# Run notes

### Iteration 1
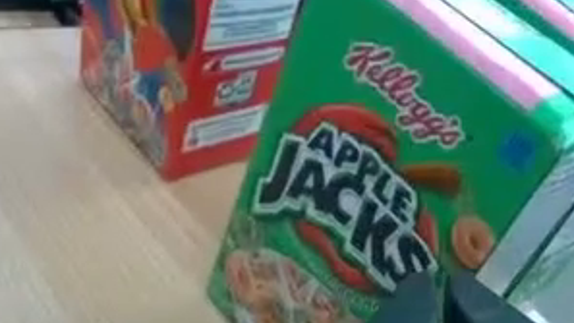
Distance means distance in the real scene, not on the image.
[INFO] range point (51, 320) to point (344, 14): 123 millimetres.

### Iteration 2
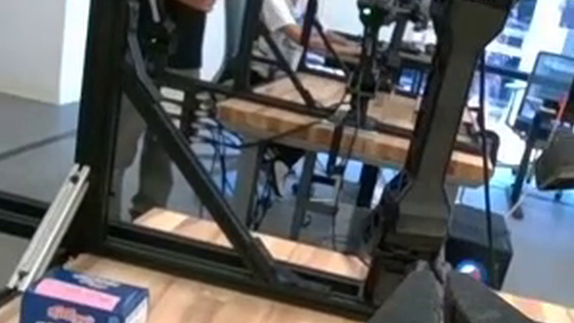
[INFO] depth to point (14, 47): 4010 millimetres.

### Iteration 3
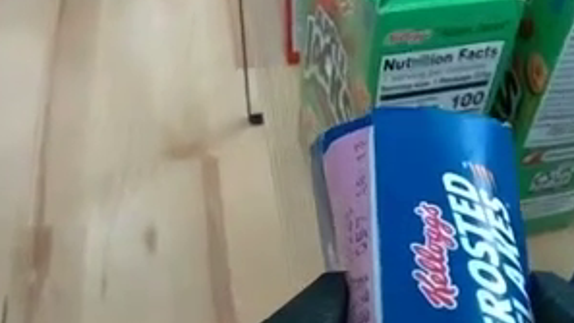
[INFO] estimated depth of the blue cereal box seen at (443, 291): 88 millimetres.
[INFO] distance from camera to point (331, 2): 194 millimetres.
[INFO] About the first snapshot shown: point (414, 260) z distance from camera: 143 millimetres.
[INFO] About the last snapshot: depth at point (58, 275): 413 millimetres.

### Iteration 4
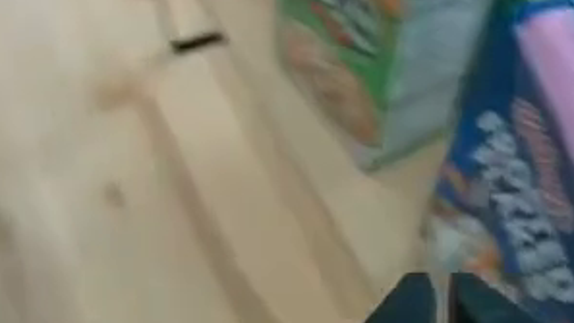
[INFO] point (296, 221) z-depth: 406 millimetres.
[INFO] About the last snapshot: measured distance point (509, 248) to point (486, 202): 16 millimetres.
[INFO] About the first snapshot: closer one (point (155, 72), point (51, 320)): Point (51, 320).
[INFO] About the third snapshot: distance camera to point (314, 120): 239 millimetres.
